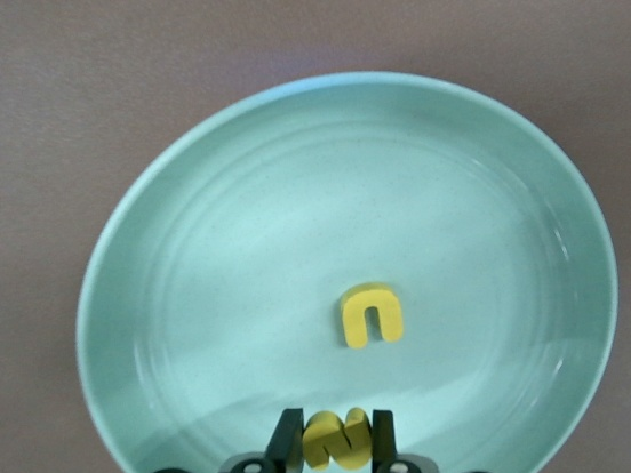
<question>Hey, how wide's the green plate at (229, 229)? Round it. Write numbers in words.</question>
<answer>eighteen centimetres</answer>
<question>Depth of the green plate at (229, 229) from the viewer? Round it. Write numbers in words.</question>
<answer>sixteen centimetres</answer>
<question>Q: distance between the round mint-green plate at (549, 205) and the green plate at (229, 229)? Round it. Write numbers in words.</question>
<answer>twelve centimetres</answer>
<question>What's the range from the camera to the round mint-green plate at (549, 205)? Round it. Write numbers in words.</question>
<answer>sixteen centimetres</answer>
